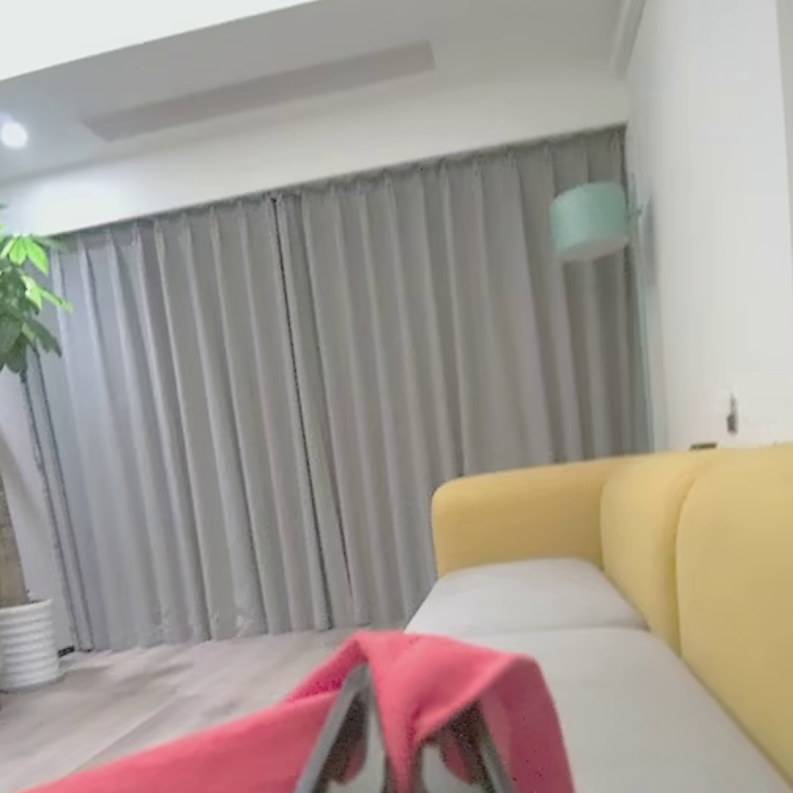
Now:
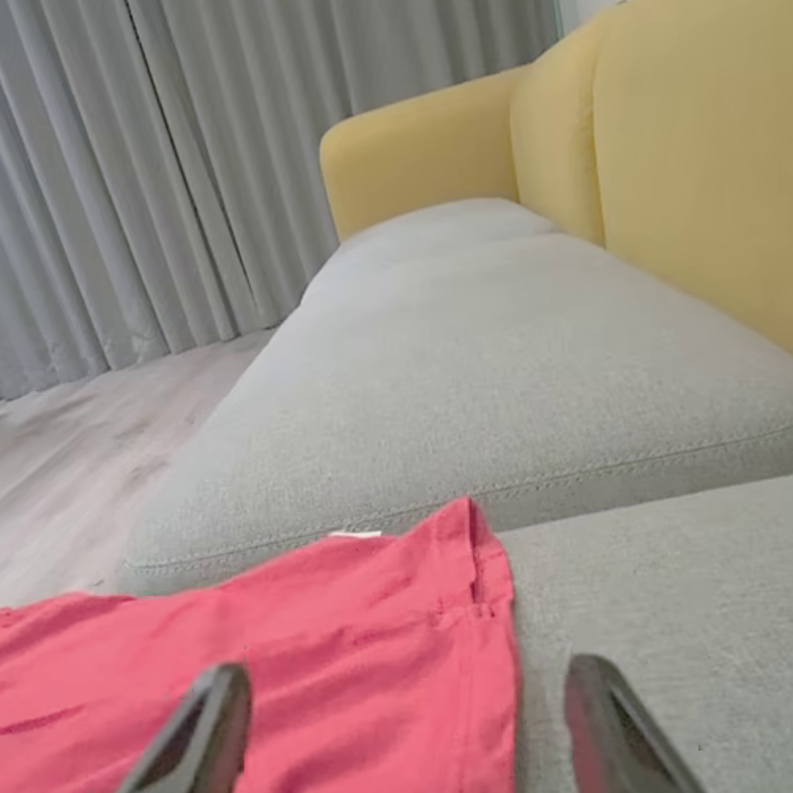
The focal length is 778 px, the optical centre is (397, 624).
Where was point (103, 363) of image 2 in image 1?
[206, 632]
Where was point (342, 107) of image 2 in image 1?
[455, 454]
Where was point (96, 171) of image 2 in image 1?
[240, 478]
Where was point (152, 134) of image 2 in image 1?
[292, 458]
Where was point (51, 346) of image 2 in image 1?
[164, 611]
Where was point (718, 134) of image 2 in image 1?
[788, 628]
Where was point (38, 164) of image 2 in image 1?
[193, 467]
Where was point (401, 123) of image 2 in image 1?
[505, 487]
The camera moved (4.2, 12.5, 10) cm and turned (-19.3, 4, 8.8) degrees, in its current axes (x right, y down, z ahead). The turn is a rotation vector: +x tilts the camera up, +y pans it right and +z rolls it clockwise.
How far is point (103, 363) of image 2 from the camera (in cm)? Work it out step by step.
In image 1: (206, 632)
Lens distortion: small
With the camera's turn undone = (206, 632) rotated by (19.3, -4, -8.8) degrees = (119, 396)
Disparity in y = 396 - 363 = 33 px
Pixels from centre = 396 - 624 = -228 px
Depth = (focal length * move down - pixels from centre * move ahead) / disparity = (778 * 12.5 - (-228) * 10) / 33 = (9725 - (-2280)) / 33 = 12005 / 33 = 363.8 cm
